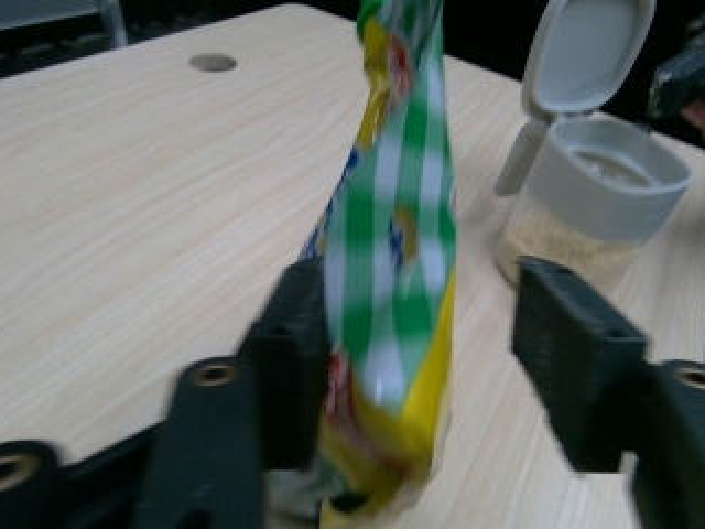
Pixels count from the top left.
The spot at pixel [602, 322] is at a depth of 0.071 meters.
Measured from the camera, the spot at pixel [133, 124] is 0.421 meters away.
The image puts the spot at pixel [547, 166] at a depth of 0.270 meters.
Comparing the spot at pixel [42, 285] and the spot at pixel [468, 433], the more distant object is the spot at pixel [42, 285].
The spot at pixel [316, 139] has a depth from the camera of 0.437 meters.
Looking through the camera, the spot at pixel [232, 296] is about 0.294 meters away.
